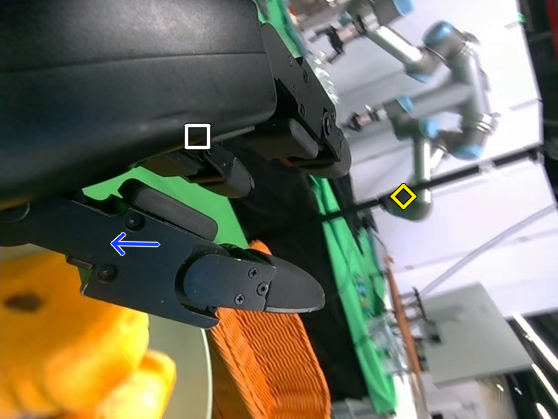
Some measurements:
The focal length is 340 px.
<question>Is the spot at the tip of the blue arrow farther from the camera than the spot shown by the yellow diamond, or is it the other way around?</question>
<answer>The spot shown by the yellow diamond.</answer>
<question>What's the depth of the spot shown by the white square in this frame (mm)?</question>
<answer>~71 mm.</answer>
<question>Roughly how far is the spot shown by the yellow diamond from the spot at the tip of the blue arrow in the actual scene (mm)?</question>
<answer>~840 mm.</answer>
